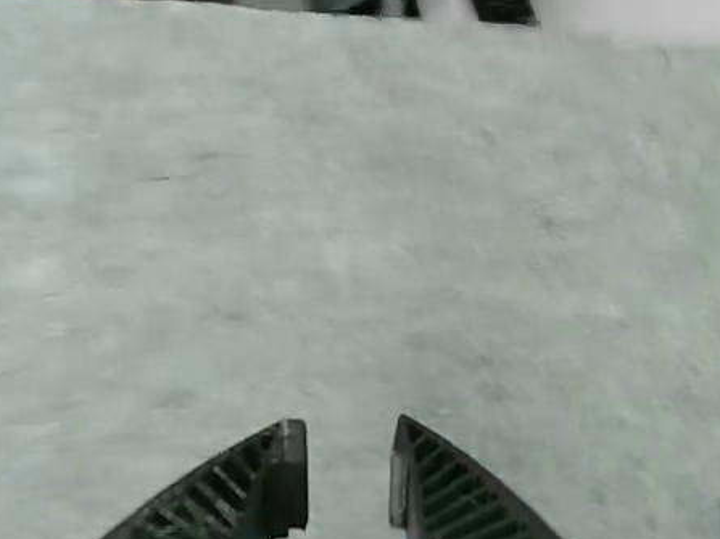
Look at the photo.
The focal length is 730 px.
**Question:** I want to know how far the grey worktop at pixel (318, 208) is from the camera.
**Answer:** The depth is 10.2 inches.

**Question:** what is distance of pixel (440, 185) to the camera
**Answer:** Approximately 10.8 inches.

**Question:** how far past pixel (392, 406) is pixel (458, 50), depth-wise
**Answer:** 2.3 inches behind.

**Question:** How far is the grey worktop at pixel (318, 208) away from pixel (211, 219)?
**Answer:** The distance is about 1.5 inches.

